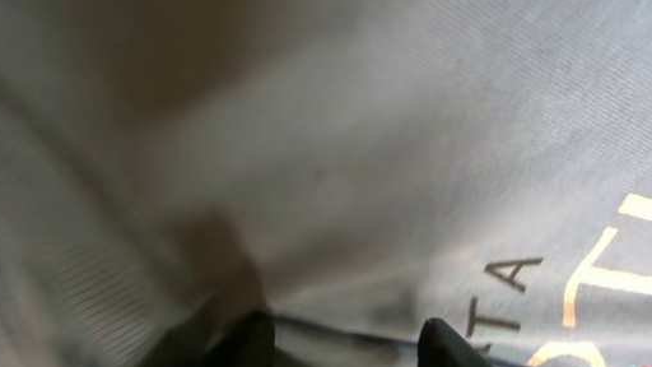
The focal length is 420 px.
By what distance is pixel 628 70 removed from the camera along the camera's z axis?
8.1cm

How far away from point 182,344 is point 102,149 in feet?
0.174

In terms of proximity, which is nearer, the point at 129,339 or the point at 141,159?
the point at 141,159

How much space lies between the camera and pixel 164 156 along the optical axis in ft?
0.262

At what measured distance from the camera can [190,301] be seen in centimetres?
9.8

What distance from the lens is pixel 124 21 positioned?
6.8cm

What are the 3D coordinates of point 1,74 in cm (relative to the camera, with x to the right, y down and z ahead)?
(-5.2, -1.8, 7.0)

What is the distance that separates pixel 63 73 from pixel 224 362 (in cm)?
5.5

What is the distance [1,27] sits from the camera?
0.066 metres

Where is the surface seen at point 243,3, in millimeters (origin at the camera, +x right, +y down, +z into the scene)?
(-13, -29, 68)

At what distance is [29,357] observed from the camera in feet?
0.331

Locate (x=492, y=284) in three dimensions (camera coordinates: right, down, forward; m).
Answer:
(0.044, 0.027, 0.107)

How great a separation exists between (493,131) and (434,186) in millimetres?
17

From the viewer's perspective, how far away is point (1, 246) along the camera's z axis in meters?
0.085

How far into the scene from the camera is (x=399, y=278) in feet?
0.334

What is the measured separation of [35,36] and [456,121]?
0.245 ft

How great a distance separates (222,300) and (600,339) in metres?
0.116

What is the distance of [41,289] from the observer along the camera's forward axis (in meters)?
0.092

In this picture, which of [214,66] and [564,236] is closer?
[214,66]

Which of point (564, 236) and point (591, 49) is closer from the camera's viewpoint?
point (591, 49)
